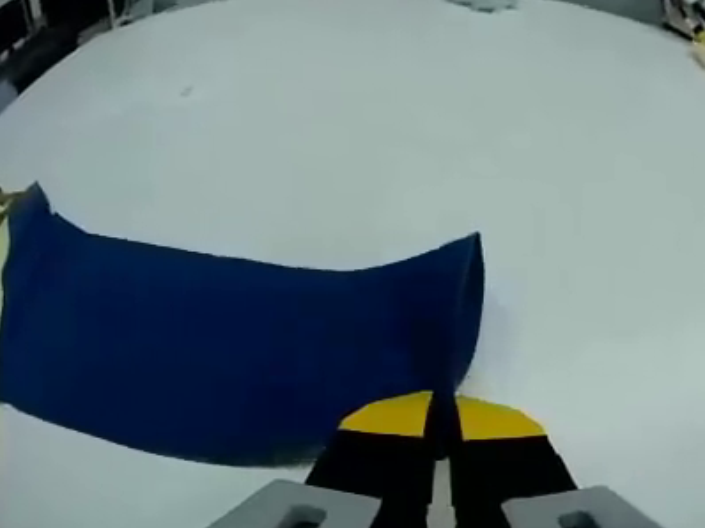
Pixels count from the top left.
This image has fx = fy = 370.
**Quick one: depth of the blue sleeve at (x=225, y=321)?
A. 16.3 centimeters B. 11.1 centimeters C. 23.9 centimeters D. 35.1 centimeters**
A

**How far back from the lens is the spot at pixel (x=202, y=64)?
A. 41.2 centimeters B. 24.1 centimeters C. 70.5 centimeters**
A

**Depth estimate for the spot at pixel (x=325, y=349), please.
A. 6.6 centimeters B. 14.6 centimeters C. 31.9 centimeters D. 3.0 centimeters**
B

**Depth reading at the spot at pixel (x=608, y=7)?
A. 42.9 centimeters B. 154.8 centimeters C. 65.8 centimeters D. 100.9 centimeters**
C

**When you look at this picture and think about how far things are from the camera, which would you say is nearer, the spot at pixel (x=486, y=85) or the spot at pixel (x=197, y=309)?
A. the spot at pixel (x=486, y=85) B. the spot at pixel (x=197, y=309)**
B

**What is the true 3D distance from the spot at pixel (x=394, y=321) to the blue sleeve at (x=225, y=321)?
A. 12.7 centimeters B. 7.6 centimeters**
B

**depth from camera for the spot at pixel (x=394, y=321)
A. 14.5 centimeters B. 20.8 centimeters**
A

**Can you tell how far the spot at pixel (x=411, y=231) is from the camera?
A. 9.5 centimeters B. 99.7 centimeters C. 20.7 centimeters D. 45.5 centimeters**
C

